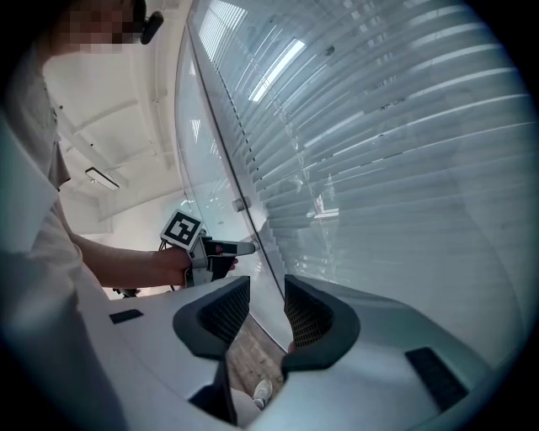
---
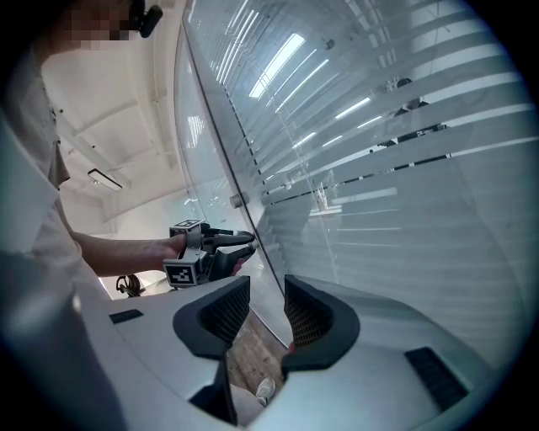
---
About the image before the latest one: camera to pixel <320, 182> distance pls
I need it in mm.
165

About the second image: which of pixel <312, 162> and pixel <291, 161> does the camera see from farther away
pixel <291, 161>

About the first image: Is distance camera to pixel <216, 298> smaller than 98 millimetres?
yes

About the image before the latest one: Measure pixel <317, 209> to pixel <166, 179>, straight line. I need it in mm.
4526

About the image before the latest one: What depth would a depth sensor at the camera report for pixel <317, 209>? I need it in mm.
183

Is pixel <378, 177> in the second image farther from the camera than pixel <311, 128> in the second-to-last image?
no

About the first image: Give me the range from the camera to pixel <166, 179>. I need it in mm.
3230

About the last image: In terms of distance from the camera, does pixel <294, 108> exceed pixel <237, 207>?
no

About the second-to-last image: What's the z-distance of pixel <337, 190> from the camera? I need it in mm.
149

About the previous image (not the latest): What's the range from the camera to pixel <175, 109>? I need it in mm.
934

